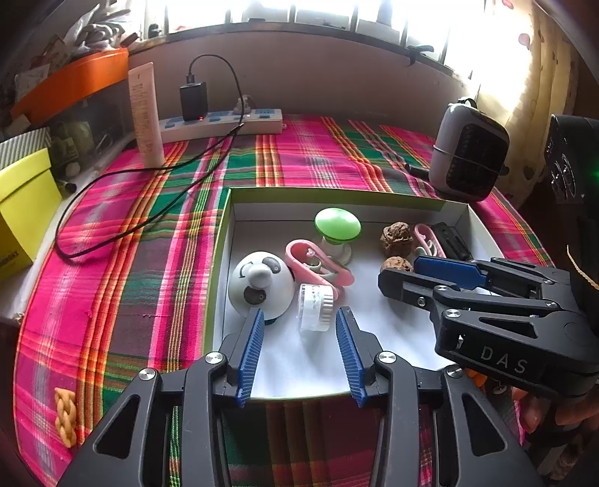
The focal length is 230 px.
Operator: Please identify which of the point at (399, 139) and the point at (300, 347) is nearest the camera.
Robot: the point at (300, 347)
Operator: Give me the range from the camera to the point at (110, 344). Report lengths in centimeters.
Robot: 11.3 centimeters
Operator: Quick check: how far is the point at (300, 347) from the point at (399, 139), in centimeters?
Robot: 44.9 centimeters
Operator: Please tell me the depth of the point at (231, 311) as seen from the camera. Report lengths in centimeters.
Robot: 14.1 centimeters
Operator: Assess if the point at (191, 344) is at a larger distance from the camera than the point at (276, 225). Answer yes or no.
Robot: no
